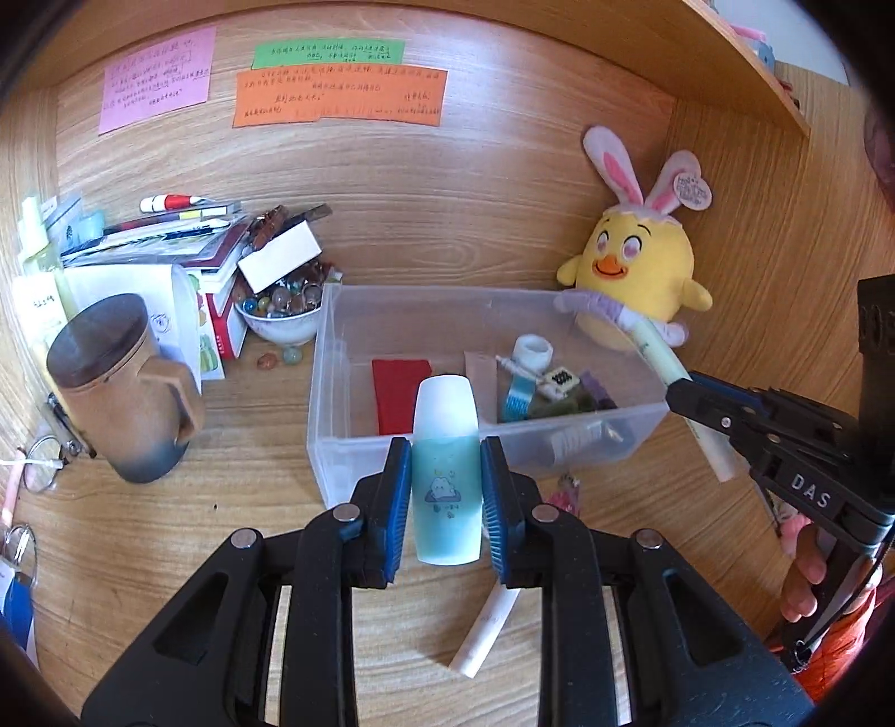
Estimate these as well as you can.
width of the white cap at (444, 408)?
A: 9.1 cm
B: 2.3 cm
C: 4.6 cm
D: 18.1 cm
-> B
Which is closest to the camera between the white tube at (487, 632) and the small white jar at (532, 353)?
A: the white tube
B: the small white jar
-> A
Judging from the image, how far is the white cap at (444, 408) from the small white jar at (532, 353)?
A: 9.7 cm
B: 46.7 cm
C: 102.2 cm
D: 21.3 cm
-> D
